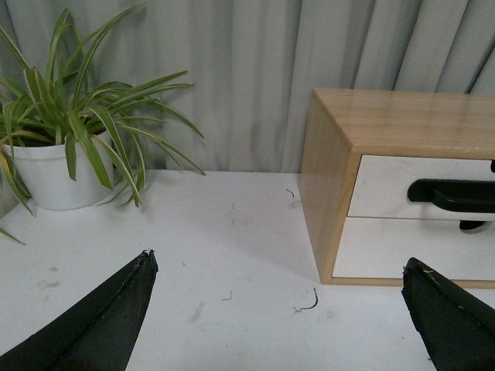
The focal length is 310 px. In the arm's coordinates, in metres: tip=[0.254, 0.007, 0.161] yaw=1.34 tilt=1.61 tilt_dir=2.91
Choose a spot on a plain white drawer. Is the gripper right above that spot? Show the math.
Plain white drawer: pixel (385, 177)
Going straight down, the gripper lands: below the picture
Gap right in the picture ≈ 0.147 m
Gap up in the picture ≈ 0.224 m
Picture right, in the arm's axes = (cos(yaw), sin(yaw)) = (cos(1.34), sin(1.34)) = (0.229, 0.973)
Picture up, in the arm's axes = (-sin(yaw), cos(yaw)) = (-0.973, 0.229)
Move = gap right × picture right + gap up × picture up = 0.147 × (0.229, 0.973) + 0.224 × (-0.973, 0.229) = (-0.184, 0.194) m
New position = tip + move = (0.254, 0.007) + (-0.184, 0.194) = (0.070, 0.201) m
Distance to move = √((-0.184)² + 0.194²) = 0.267 m
Lined up (within 0.02 m)? 0.267 ≥ 0.02, so no
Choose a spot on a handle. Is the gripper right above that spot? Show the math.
Handle: pixel (466, 196)
Going straight down, the gripper lands: below the picture
Gap right in the picture ≈ 0.230 m
Gap up in the picture ≈ 0.206 m
Picture right, in the arm's axes = (cos(yaw), sin(yaw)) = (cos(1.34), sin(1.34)) = (0.229, 0.973)
Picture up, in the arm's axes = (-sin(yaw), cos(yaw)) = (-0.973, 0.229)
Move = gap right × picture right + gap up × picture up = 0.230 × (0.229, 0.973) + 0.206 × (-0.973, 0.229) = (-0.148, 0.271) m
New position = tip + move = (0.254, 0.007) + (-0.148, 0.271) = (0.106, 0.278) m
Distance to move = √((-0.148)² + 0.271²) = 0.309 m
Lined up (within 0.02 m)? 0.309 ≥ 0.02, so no
